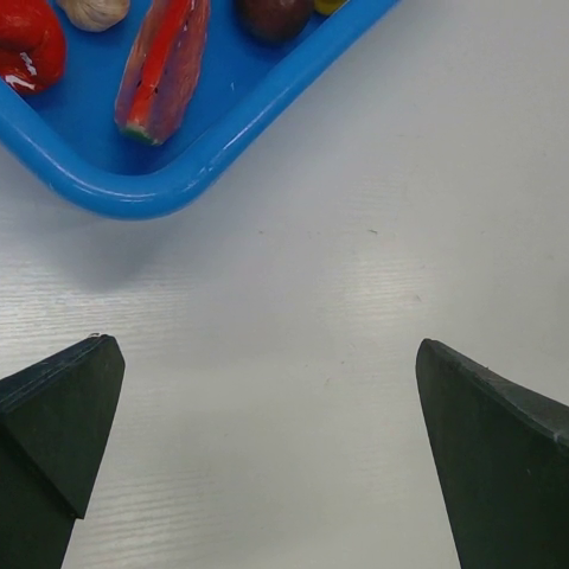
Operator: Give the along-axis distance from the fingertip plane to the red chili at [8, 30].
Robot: 7.1 in.
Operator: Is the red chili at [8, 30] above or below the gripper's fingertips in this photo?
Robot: Above.
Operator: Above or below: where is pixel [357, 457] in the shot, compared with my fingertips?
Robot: Below.
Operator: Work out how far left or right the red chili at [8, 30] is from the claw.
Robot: 5.3 in left.
